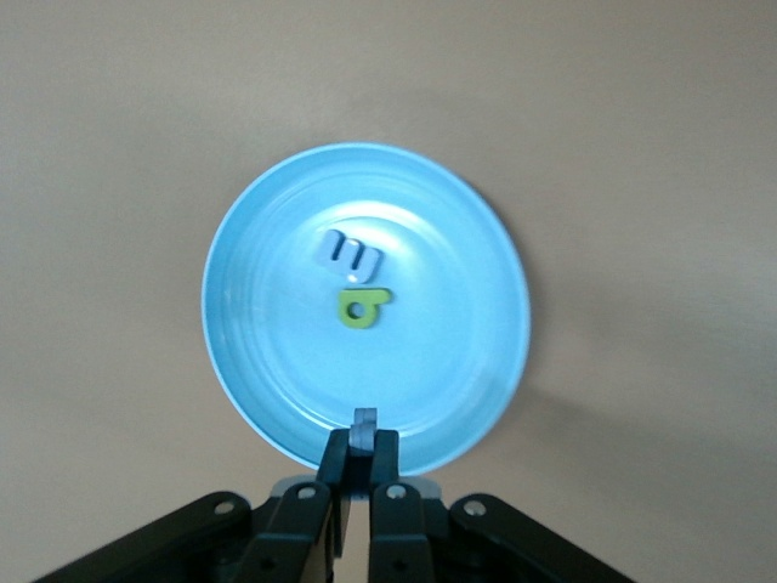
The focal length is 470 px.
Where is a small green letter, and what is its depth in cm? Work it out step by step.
Position in the image: (357, 312)
Edges: (365, 289), (365, 327)
Size in the image = 327 − 289 = 38 px
Physical size ≈ 2.3 cm
Distance = focal length × physical size / size in the image = 470 × 2.3 / 38 = 28.4 cm
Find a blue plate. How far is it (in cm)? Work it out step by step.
Position in the image: (366, 282)
Edges: (203, 308), (528, 308)
Size in the image = 528 − 203 = 325 px
Physical size ≈ 19.8 cm
Distance = focal length × physical size / size in the image = 470 × 19.8 / 325 = 28.6 cm
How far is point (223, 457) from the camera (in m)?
0.337
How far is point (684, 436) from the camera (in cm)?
26.2
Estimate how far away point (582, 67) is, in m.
0.250
